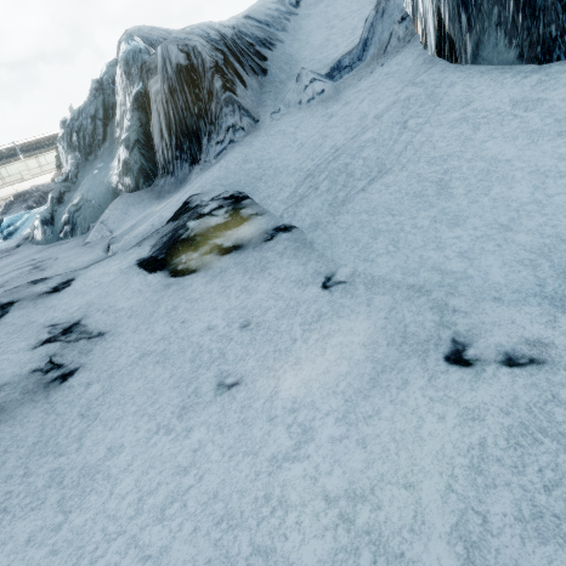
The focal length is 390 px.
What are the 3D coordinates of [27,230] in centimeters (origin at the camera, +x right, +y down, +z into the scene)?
(-894, -184, 1306)

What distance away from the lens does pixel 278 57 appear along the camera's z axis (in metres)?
8.54

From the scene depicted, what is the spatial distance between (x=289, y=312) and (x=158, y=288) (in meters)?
1.63

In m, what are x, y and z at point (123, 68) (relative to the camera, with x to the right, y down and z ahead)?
(-4.17, -5.55, 9.95)

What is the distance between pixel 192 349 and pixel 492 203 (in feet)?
7.81

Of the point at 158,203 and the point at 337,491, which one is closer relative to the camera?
the point at 337,491

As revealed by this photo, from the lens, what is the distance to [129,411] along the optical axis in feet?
7.62

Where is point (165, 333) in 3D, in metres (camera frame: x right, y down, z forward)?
(-0.95, 0.41, 3.05)

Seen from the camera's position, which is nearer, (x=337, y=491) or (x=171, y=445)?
(x=337, y=491)

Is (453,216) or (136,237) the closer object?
(453,216)

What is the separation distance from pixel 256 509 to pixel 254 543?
0.14m

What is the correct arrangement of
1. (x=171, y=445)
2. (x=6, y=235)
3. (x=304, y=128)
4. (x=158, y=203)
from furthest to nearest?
(x=6, y=235)
(x=158, y=203)
(x=304, y=128)
(x=171, y=445)

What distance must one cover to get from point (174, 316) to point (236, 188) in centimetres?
293

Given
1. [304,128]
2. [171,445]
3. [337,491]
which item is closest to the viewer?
[337,491]

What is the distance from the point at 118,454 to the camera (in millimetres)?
2018

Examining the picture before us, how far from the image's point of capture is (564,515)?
1240 millimetres

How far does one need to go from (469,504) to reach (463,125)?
3.50 meters

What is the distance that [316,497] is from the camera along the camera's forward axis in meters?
1.53

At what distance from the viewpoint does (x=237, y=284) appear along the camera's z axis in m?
3.47

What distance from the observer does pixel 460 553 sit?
1227mm

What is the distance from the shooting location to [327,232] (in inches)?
148

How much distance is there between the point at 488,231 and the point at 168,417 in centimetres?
237

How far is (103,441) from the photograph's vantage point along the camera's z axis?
6.99 feet
